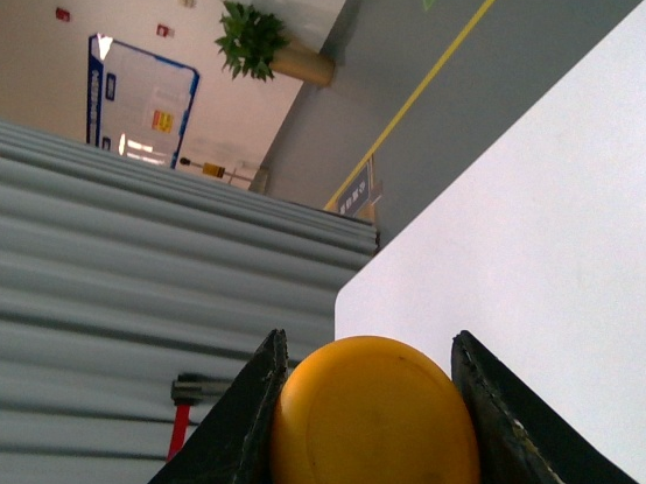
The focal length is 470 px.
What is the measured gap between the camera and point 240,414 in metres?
0.072

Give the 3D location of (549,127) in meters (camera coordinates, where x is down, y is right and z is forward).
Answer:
(-0.115, 0.229, 0.466)

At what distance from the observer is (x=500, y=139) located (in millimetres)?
533

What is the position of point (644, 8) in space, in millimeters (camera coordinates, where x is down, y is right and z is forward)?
(-199, 274, 394)

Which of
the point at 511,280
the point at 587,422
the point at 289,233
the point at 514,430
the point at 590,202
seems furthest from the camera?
the point at 289,233

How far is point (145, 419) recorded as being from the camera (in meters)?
1.655

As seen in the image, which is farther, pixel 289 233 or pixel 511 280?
pixel 289 233

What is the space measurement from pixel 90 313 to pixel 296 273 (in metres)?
0.847

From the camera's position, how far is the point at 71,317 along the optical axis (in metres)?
1.642

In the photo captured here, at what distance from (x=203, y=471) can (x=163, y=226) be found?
1956 millimetres

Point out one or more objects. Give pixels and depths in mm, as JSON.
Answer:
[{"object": "round yellow-orange plastic button cap", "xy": [373, 428], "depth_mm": 76}]

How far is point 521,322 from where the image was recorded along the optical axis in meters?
0.444

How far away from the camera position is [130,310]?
1743mm

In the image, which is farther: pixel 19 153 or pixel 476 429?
pixel 19 153

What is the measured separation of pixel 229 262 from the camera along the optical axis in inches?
78.06

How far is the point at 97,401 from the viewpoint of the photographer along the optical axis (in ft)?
5.247

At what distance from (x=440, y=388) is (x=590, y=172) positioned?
15.80 inches

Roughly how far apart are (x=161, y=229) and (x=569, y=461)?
1963mm
